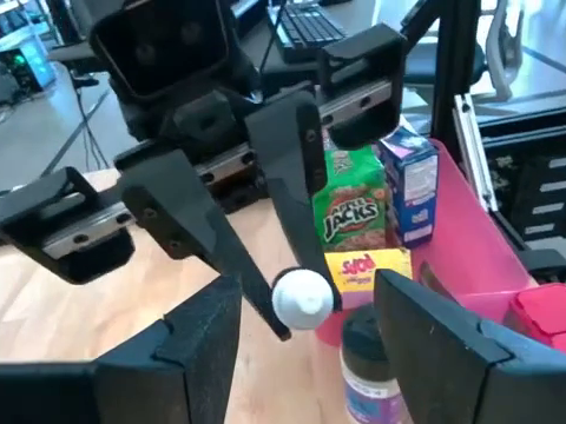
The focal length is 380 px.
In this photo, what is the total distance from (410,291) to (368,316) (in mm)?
168

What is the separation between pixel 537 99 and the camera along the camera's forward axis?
2.377 m

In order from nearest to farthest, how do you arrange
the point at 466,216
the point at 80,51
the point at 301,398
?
the point at 301,398 < the point at 466,216 < the point at 80,51

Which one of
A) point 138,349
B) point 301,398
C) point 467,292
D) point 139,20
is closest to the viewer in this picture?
point 138,349

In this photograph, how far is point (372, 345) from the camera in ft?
0.758

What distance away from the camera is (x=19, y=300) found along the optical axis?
0.465 meters

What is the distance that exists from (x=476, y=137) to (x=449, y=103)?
0.057 meters

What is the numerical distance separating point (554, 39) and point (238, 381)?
377.6 cm

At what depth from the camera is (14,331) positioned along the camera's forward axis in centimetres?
42.6

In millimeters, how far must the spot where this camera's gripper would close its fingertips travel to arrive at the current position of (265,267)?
345

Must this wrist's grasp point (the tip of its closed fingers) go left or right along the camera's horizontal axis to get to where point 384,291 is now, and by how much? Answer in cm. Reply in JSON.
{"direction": "right", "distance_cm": 1.9}

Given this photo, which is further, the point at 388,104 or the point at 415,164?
the point at 415,164

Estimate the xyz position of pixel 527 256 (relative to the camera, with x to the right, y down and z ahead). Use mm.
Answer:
(248, 45, 392)

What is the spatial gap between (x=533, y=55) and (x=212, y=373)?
3.595m

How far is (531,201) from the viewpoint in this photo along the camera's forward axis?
587mm

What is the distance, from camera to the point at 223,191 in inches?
7.47

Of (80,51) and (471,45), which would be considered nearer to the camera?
(471,45)

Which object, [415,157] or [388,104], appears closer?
[388,104]

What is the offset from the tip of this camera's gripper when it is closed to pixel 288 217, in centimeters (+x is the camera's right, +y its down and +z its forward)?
(-0.5, -1.8, 2.7)

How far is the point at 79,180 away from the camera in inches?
6.06

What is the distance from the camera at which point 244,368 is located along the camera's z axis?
0.353 m

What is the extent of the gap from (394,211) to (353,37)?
26.6 cm

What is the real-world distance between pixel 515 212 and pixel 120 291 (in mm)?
583

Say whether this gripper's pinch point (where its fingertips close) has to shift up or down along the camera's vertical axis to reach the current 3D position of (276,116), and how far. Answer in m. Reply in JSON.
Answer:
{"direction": "up", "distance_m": 0.057}

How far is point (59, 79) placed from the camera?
4.291 m

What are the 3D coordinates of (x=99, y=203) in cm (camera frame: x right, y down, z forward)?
(-8.0, -0.4, 16.4)

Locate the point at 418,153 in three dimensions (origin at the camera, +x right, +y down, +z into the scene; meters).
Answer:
(0.127, -0.055, 0.364)
